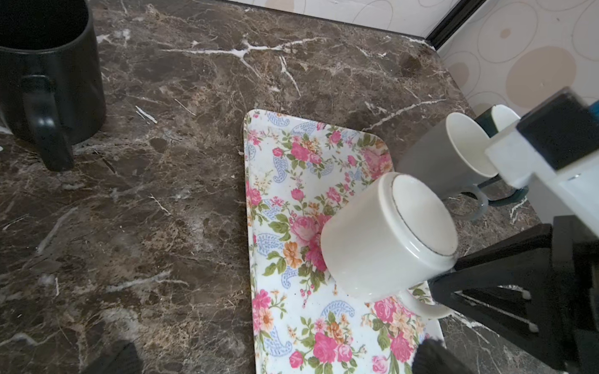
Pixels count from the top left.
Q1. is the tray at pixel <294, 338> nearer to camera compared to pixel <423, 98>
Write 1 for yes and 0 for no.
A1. 1

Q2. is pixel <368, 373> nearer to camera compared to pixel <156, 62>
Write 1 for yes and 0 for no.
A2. 1

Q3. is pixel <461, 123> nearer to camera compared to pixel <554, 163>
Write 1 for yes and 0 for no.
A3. 0

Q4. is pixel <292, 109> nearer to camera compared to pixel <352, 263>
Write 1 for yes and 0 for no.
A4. 0

